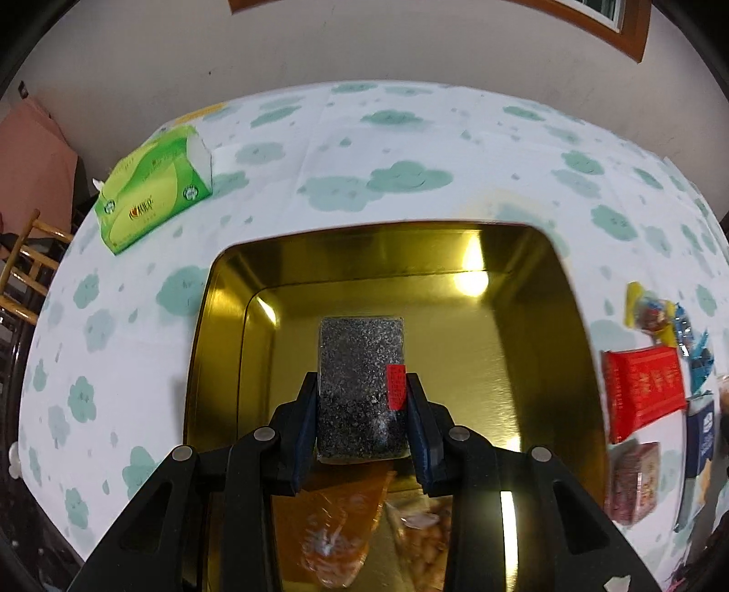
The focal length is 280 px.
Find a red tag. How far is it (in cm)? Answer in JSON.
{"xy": [396, 370], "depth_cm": 10.6}
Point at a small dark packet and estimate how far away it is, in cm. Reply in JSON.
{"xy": [360, 426], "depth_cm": 9.8}
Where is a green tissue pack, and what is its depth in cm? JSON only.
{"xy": [165, 175], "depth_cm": 18.5}
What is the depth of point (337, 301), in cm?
16.5
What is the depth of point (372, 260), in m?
0.15
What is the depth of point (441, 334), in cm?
15.3
